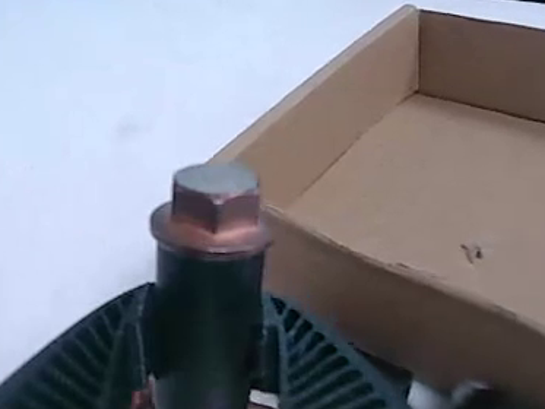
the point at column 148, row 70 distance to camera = 35.7 cm
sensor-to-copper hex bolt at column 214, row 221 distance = 11.1 cm
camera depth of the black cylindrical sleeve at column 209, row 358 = 11.9 cm
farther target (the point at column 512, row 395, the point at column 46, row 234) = the point at column 46, row 234
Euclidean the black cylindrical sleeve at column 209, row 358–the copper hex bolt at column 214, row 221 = 2.6 cm
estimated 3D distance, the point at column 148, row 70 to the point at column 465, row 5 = 19.6 cm
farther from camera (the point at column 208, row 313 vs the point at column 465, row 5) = the point at column 465, row 5
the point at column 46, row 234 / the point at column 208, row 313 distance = 16.0 cm
